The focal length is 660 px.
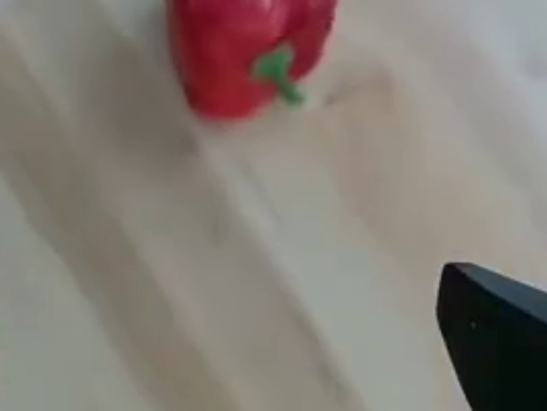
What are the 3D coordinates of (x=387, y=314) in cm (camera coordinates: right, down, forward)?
(4.5, 4.4, 28.0)

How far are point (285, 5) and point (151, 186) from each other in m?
0.09

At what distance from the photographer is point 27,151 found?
0.27m

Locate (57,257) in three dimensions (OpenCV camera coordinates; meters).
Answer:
(-0.089, 0.022, 0.265)

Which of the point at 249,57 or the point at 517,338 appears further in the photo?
the point at 249,57

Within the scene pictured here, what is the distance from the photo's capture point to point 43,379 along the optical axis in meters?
0.26

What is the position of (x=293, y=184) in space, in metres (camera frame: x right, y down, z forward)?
(0.007, -0.009, 0.284)

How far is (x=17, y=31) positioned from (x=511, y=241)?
0.757ft

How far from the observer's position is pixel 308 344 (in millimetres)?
273

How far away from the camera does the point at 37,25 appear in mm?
282

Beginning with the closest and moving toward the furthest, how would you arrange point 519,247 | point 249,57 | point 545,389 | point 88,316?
point 545,389, point 249,57, point 88,316, point 519,247

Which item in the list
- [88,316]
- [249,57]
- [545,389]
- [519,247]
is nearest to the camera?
[545,389]

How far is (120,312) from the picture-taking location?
26.5 centimetres

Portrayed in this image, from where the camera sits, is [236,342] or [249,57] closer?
[249,57]

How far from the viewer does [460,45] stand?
30.5cm

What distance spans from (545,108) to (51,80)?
0.21 m

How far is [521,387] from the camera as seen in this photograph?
0.307 ft

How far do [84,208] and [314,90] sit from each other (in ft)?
0.36

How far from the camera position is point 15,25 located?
0.28 metres

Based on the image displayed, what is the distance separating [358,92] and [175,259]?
0.11 meters

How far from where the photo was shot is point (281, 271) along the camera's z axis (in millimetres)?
277

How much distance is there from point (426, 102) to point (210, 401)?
0.16 m

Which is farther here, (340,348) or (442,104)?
(442,104)
